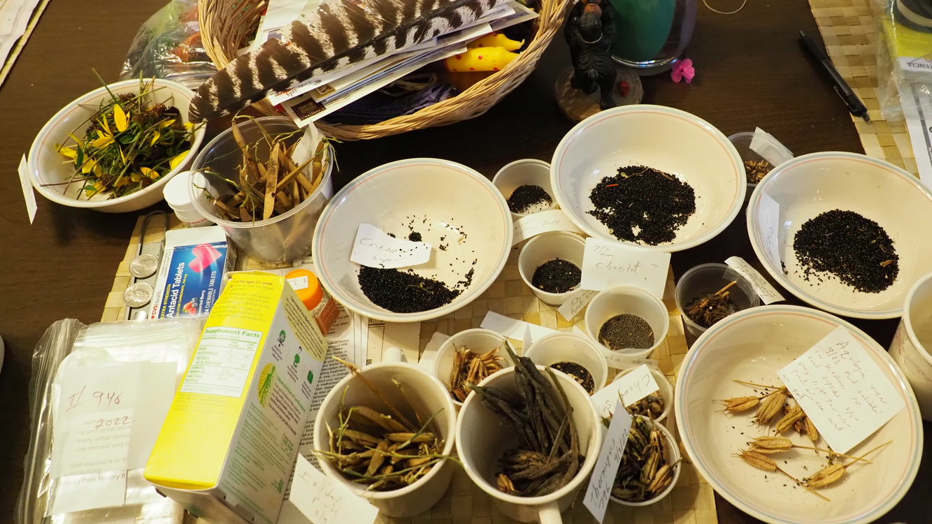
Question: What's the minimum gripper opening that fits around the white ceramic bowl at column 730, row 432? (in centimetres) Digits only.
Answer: 16.0

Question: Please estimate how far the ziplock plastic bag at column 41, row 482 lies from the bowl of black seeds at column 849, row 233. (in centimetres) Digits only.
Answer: 58.0

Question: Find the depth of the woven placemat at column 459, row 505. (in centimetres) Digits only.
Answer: 46.1

